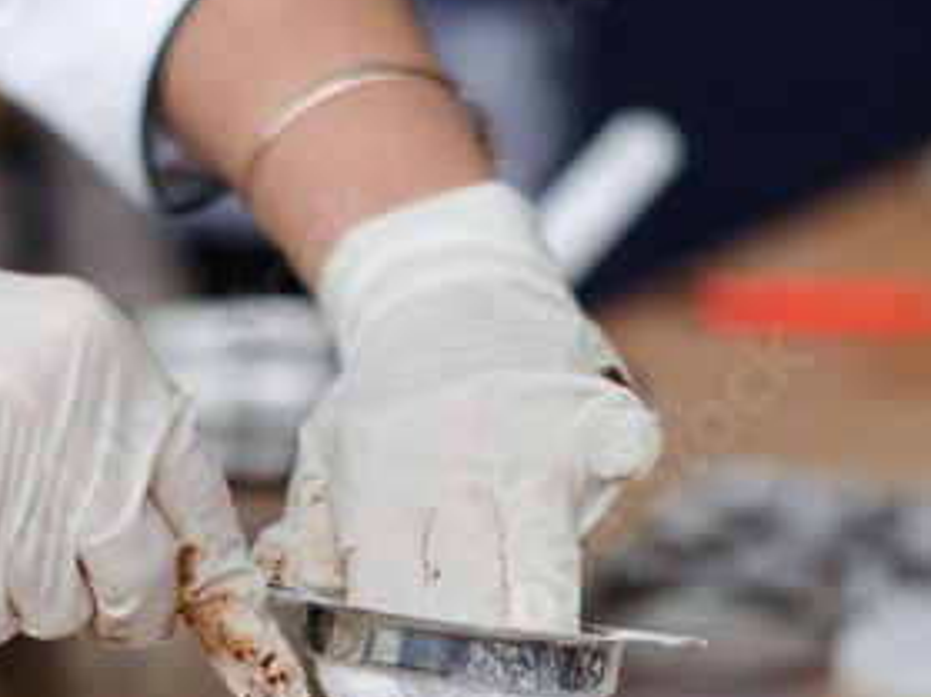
The distance from the camera to the white latex glove @ (458, 421) comes out to 875 mm.
The white latex glove @ (458, 421) has a width of 96 mm.
The camera sees the metal sieve @ (458, 688) at a depth of 809 mm.
